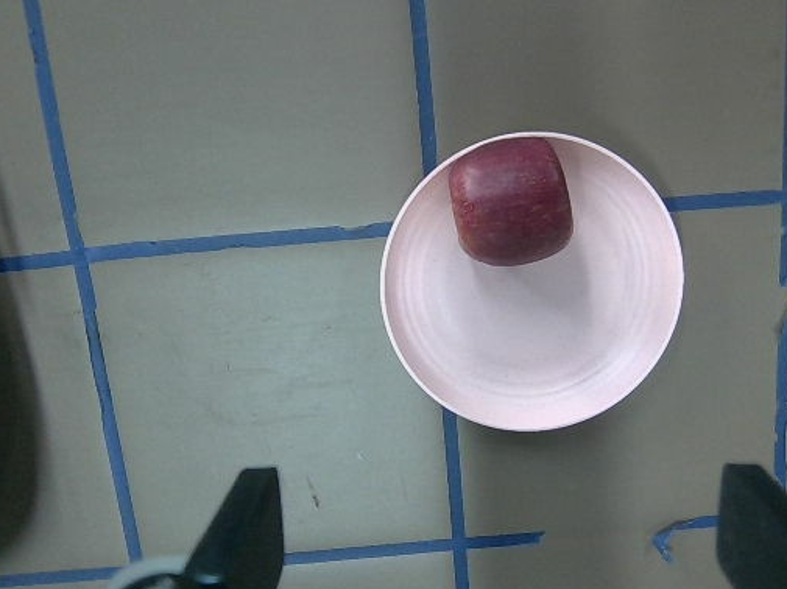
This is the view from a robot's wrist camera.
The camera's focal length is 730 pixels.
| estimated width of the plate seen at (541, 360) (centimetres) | 20 |
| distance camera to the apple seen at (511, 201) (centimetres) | 40 |
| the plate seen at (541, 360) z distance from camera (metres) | 0.50 |
